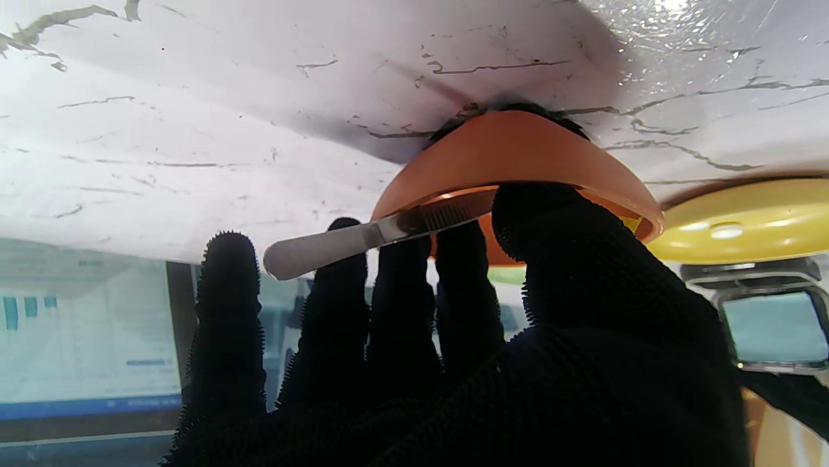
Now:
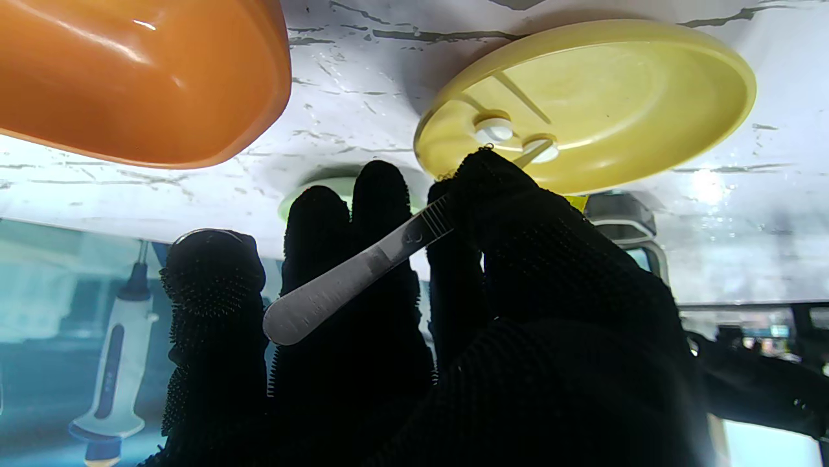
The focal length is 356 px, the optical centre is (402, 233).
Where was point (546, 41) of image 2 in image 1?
[769, 198]
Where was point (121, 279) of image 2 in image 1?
[288, 312]
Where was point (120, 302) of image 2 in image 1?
[288, 332]
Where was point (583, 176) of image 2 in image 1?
[764, 250]
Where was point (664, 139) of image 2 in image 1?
out of view
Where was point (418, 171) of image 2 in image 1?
hidden
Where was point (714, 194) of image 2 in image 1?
out of view
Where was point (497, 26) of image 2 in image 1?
[721, 178]
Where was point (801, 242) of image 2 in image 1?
out of view
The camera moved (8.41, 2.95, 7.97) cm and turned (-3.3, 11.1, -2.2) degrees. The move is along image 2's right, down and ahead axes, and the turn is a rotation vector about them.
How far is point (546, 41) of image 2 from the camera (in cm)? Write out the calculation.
In image 1: (769, 198)
Lens distortion: small
Corrected for the turn = (769, 198) rotated by (3.3, -11.1, 2.2) degrees = (652, 195)
Parallax in y = 195 - 41 = 154 px
Pixels from centre = 195 - 233 = -38 px
Depth = (focal length · move down - pixels from centre · move ahead) / parallax = (356 · 2.95 - (-38) · 7.97) / 154 = (1050.2 - (-302.86)) / 154 = 1353.06 / 154 = 8.8 cm
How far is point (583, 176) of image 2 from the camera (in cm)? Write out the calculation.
In image 1: (764, 250)
Lens distortion: small
Corrected for the turn = (764, 250) rotated by (3.3, -11.1, 2.2) degrees = (645, 239)
Parallax in y = 239 - 176 = 63 px
Pixels from centre = 239 - 233 = 6 px
Depth = (focal length · move down - pixels from centre · move ahead) / parallax = (356 · 2.95 - 6 · 7.97) / 63 = (1050.2 - 47.82) / 63 = 1002.38 / 63 = 15.9 cm
